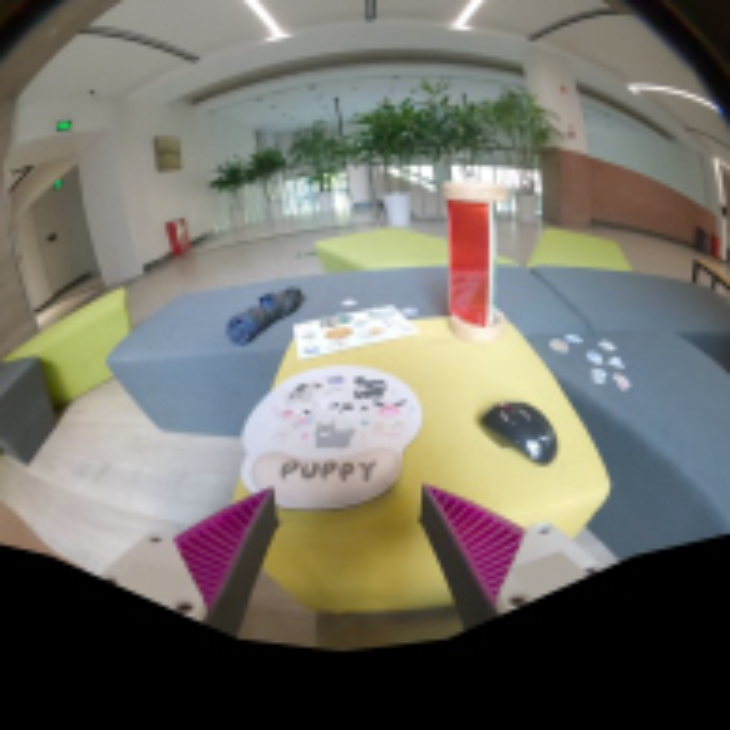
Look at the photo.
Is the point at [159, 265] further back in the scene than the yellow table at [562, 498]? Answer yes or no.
Yes
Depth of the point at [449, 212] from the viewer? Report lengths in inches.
18.2 inches, roughly.
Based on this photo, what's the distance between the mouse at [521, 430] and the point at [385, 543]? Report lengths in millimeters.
It's about 179 millimeters.
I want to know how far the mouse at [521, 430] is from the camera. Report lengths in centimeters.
Somewhere near 31.6 centimeters.
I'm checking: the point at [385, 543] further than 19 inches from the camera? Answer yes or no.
No
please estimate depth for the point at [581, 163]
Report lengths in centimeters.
336.1 centimeters.
